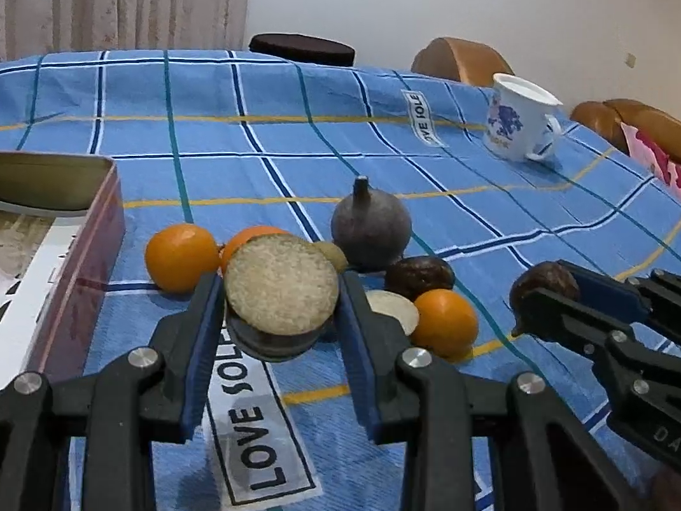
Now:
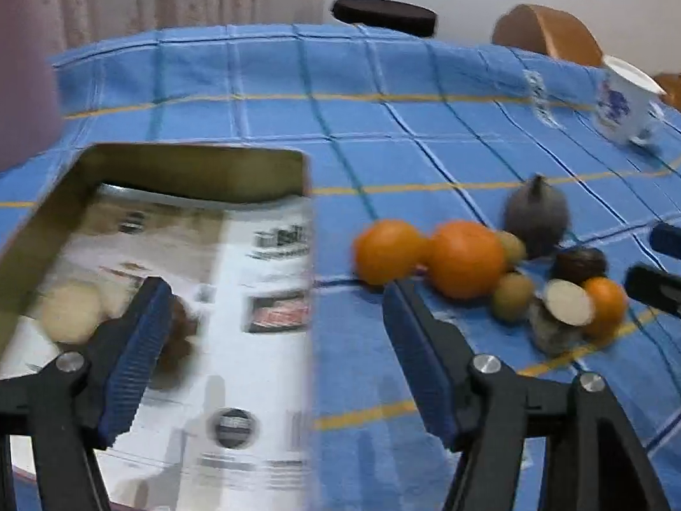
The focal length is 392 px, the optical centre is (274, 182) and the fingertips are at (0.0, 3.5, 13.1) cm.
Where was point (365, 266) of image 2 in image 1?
[154, 270]
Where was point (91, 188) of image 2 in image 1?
out of view
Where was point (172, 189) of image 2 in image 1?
[10, 197]
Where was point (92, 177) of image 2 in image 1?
out of view
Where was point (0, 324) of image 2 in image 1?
out of view
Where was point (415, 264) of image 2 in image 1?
[213, 270]
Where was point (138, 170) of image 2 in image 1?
out of view
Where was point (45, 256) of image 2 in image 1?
out of view
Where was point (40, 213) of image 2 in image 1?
out of view
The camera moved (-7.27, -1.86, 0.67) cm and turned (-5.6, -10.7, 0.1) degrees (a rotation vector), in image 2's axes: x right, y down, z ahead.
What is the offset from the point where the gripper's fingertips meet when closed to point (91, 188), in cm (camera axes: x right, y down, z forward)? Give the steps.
Same point in image 1: out of view, so can't triangulate
Estimated depth: about 24.5 cm
Right of the camera: about -12.4 cm
Down from the camera: about 0.4 cm
From the fingertips = (right, down, depth) - fingertips = (-12.4, 0.4, 24.5) - (0.0, 3.5, 13.1) = (-12.4, -3.1, 11.4) cm
Between the fingers? no
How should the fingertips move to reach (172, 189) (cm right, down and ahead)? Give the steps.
Same point in image 1: (10, 197)
Lens distortion: too large to triangulate
Estimated depth: about 25.8 cm
Right of the camera: about -6.9 cm
Down from the camera: about 0.4 cm
From the fingertips = (right, down, depth) - fingertips = (-6.9, 0.4, 25.8) - (0.0, 3.5, 13.1) = (-6.9, -3.1, 12.7) cm
Between the fingers? no
